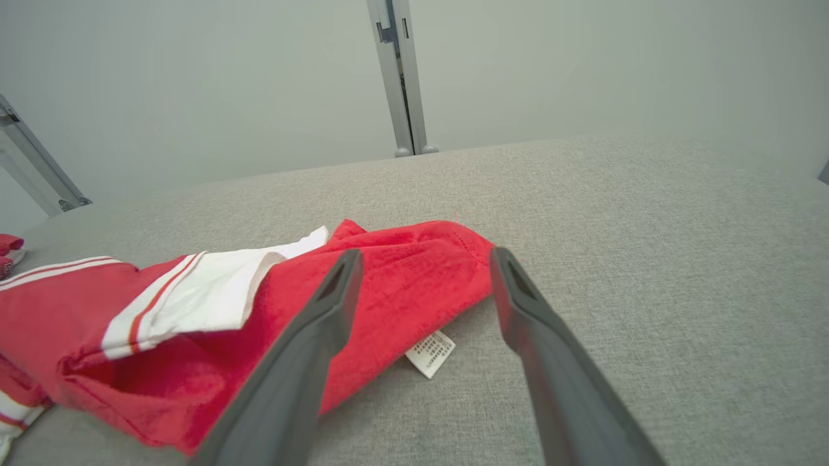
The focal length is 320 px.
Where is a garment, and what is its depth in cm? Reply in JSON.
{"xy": [410, 283], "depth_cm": 19.3}
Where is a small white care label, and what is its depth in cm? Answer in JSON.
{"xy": [430, 351], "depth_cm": 18.9}
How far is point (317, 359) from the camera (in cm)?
7.1
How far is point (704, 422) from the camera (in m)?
0.143
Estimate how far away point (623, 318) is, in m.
0.189
